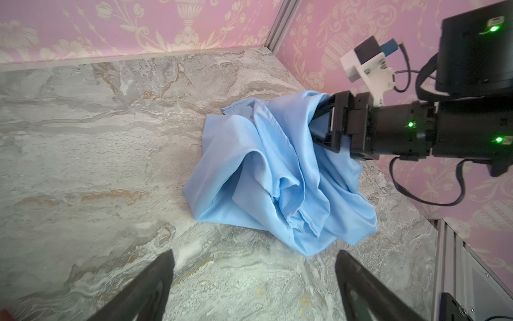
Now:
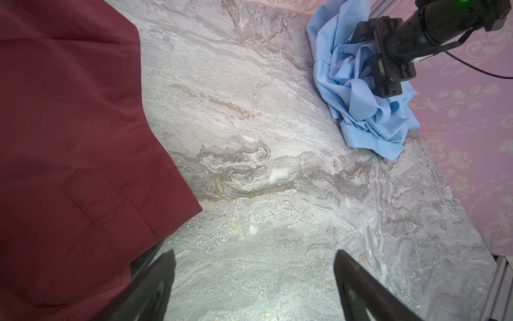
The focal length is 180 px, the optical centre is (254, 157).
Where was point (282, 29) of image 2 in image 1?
[177, 76]
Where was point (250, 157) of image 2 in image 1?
[147, 249]
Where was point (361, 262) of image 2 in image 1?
[303, 307]
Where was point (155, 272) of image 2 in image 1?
on the gripper
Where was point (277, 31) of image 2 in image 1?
[172, 80]
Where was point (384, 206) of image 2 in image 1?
hidden
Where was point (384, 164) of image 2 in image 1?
hidden
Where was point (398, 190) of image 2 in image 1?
hidden
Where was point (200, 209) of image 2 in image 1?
out of view
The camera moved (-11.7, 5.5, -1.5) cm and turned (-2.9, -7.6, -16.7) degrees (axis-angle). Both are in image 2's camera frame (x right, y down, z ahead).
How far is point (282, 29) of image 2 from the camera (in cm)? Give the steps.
In image 1: (177, 76)
Lens distortion: small, but non-square pixels can throw off triangulation
Depth by eye ≈ 39.9 cm
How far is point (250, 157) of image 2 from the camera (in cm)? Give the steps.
In image 1: (147, 249)
Lens distortion: small, but non-square pixels can throw off triangulation
Depth by eye ≈ 25.3 cm
